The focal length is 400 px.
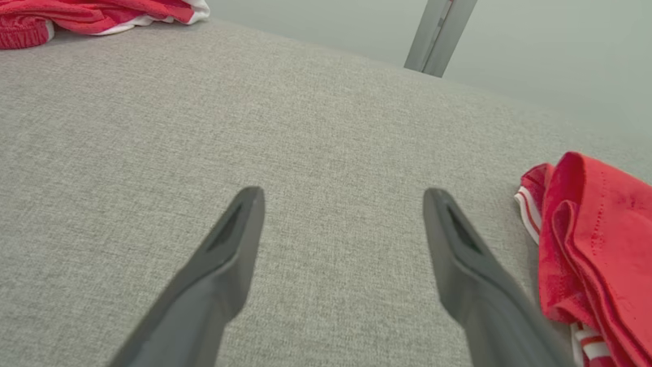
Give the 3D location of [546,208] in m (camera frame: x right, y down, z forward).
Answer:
(0.129, 0.014, 0.228)

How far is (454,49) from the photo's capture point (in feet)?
2.325

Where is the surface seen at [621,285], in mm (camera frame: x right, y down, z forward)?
(147, 51, 192)

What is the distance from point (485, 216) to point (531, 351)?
200mm

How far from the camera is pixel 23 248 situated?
0.561ft

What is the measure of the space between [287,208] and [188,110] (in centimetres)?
10.4

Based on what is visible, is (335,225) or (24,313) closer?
(24,313)

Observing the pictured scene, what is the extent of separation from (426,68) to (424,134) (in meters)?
0.473

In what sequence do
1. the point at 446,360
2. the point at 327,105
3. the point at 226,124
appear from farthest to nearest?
the point at 327,105
the point at 226,124
the point at 446,360

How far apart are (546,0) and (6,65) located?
738 millimetres

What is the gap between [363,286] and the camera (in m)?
0.195

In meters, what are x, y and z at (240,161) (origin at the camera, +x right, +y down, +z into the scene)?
(-0.051, -0.013, 0.238)

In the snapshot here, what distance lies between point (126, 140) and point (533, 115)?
38.1 cm

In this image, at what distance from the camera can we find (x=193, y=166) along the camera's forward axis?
0.743 ft

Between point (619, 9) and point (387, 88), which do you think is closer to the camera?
point (387, 88)

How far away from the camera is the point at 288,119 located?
0.925 ft

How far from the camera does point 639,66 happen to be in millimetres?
707

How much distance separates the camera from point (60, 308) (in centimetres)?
15.7

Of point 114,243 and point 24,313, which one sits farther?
point 114,243

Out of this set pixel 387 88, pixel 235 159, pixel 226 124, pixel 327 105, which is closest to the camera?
pixel 235 159

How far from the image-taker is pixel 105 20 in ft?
1.053

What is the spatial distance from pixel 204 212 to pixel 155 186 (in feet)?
0.102

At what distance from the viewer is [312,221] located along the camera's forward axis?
21.7 cm
